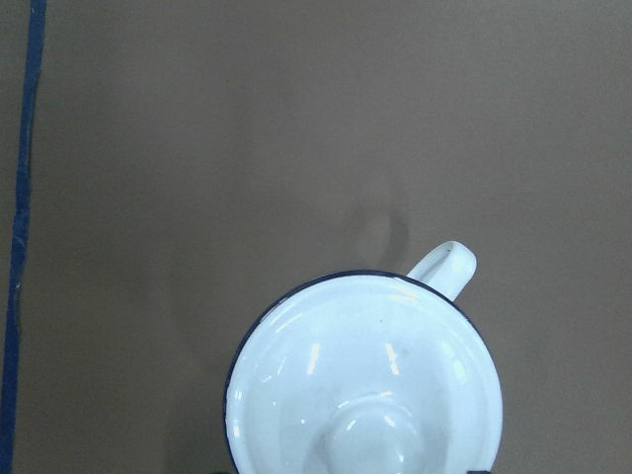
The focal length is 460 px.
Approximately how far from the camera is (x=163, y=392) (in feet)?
0.913

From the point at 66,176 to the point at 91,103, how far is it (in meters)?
0.047

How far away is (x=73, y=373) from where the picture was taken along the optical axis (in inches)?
10.94

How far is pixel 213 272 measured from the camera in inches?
10.97

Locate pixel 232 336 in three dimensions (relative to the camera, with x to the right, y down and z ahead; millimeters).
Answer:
(-51, 59, 279)

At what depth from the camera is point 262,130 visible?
280 mm

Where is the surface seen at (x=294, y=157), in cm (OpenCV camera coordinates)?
(-1.3, -5.0, 28.0)

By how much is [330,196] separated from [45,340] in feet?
0.635

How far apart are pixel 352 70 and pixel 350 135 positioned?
40 mm

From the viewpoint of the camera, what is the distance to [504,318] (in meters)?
0.280

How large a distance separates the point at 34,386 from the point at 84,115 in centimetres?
16.8

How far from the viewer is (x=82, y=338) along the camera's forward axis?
0.278 m

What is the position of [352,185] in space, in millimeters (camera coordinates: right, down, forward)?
(22, -33, 280)

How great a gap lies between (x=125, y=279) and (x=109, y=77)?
0.407 ft

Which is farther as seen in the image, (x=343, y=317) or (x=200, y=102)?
(x=200, y=102)

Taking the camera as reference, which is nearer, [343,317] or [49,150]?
[343,317]

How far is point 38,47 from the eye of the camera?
0.280 metres

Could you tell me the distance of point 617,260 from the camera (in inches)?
11.05

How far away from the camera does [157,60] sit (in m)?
0.280

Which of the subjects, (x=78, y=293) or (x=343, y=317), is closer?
(x=343, y=317)

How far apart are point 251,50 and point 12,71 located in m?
0.147
